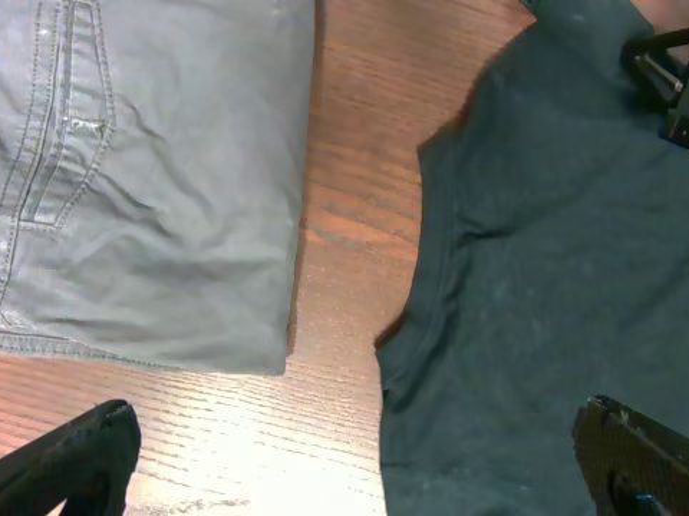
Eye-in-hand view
Prompt: Camera-to-point at (672, 204) range?
[A] 50 centimetres [B] 72 centimetres [C] 104 centimetres [D] 34 centimetres
Response: D

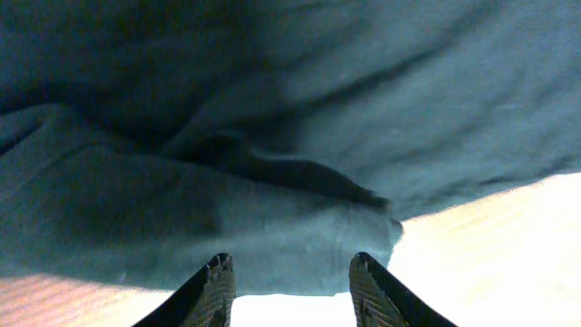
Prompt: Camera-to-point at (78, 144) range?
[A] 7 centimetres [B] 12 centimetres [C] 4 centimetres
Response: B

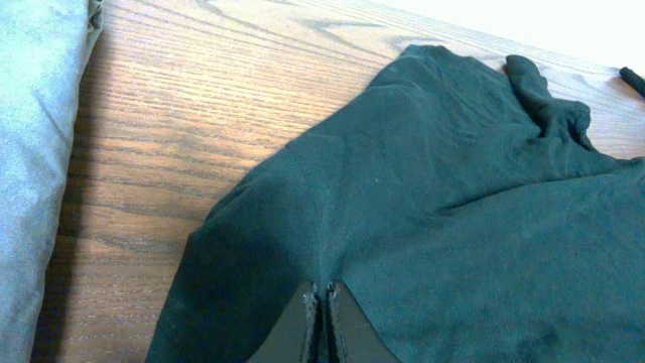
Prompt: Camera-to-point at (7, 204) range?
[A] 11 centimetres [B] 23 centimetres
Response: A

